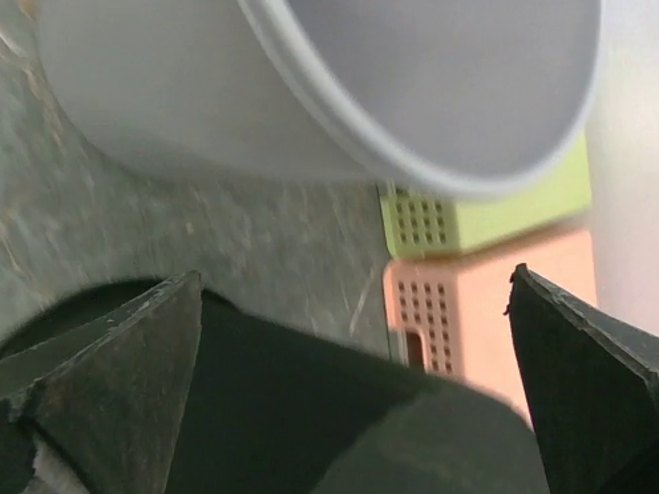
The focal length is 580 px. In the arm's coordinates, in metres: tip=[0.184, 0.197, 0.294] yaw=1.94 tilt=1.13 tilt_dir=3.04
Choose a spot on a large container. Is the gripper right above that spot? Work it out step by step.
Large container: at (291, 36)
Spot straight below the gripper: (41, 259)
Gap right in the image ≈ -0.005 m (measured parallel to the ground, though from here the point appears right of the landing spot)
Gap up in the image ≈ 0.070 m
Image right, in the arm's axes = (cos(yaw), sin(yaw)) = (cos(1.94), sin(1.94)) = (-0.361, 0.933)
Image up, in the arm's axes = (-sin(yaw), cos(yaw)) = (-0.933, -0.361)
Move = gap right * image right + gap up * image up = -0.005 * (-0.361, 0.933) + 0.070 * (-0.933, -0.361) = (-0.064, -0.030) m
Goal = tip + move = (0.184, 0.197) + (-0.064, -0.030) = (0.120, 0.167) m
Distance to move = sqrt((-0.064)^2 + (-0.030)^2) = 0.071 m
Lined up (within 0.02 m)? 0.071 >= 0.02, so no
